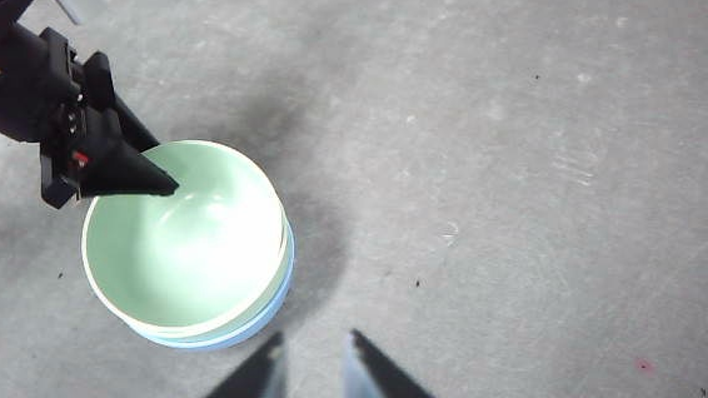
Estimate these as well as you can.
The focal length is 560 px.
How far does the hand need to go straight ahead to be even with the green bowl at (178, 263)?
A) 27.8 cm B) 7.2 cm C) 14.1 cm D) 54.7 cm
A) 27.8 cm
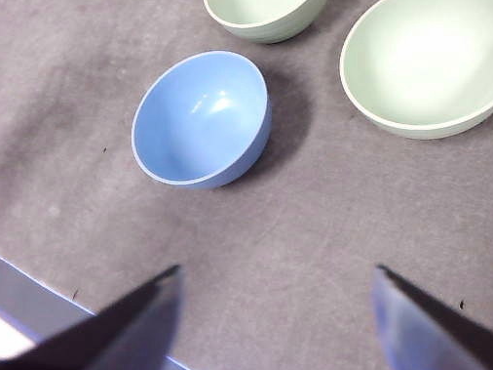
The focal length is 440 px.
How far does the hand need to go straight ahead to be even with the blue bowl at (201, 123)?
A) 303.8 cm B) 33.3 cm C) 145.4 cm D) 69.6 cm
B) 33.3 cm
